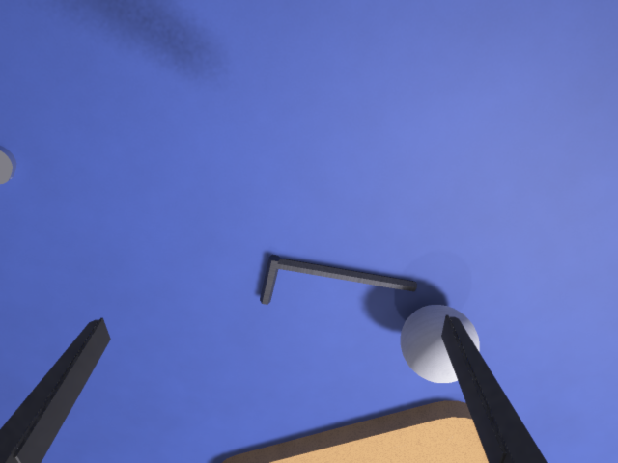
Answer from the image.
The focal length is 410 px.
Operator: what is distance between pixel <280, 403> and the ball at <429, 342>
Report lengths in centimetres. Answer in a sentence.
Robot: The estimated distance from the ball at <429, 342> to pixel <280, 403> is 12.5 centimetres.
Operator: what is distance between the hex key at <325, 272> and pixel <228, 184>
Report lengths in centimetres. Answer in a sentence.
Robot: The estimated distance from pixel <228, 184> to the hex key at <325, 272> is 6.5 centimetres.
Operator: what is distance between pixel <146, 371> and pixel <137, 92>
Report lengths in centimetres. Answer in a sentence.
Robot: The estimated distance from pixel <137, 92> to pixel <146, 371> is 17.3 centimetres.
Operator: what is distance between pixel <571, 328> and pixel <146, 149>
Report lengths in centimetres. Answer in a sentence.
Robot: The estimated distance from pixel <146, 149> to pixel <571, 328> is 25.1 centimetres.
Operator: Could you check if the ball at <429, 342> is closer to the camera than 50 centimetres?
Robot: Yes
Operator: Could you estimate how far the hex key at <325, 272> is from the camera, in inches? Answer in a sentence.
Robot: The range from the camera to the hex key at <325, 272> is 8.2 inches.
